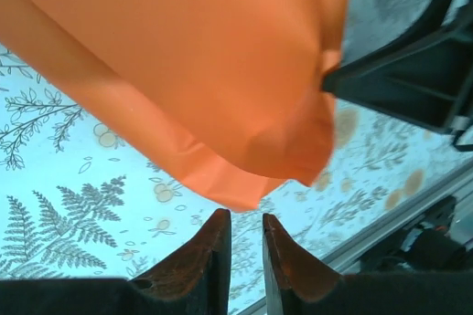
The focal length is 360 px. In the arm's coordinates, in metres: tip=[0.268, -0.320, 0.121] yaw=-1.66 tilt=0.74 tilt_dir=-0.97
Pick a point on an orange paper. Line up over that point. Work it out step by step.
Orange paper: pixel (200, 54)
Going straight down, the gripper lands at: (162, 154)
Gap right in the image: about 0.018 m
Gap up in the image: about 0.060 m
Image right, in the arm's axes = (cos(yaw), sin(yaw)) = (cos(-1.66), sin(-1.66)) = (-0.089, -0.996)
Image up, in the arm's axes = (-sin(yaw), cos(yaw)) = (0.996, -0.089)
Move = gap right * image right + gap up * image up = 0.018 * (-0.089, -0.996) + 0.060 * (0.996, -0.089) = (0.058, -0.023) m
Goal = tip + move = (0.268, -0.320) + (0.058, -0.023) = (0.326, -0.343) m
Distance to move = sqrt(0.058^2 + (-0.023)^2) = 0.062 m
Lined up before the move (within 0.02 m)? 0.062 >= 0.02, so no
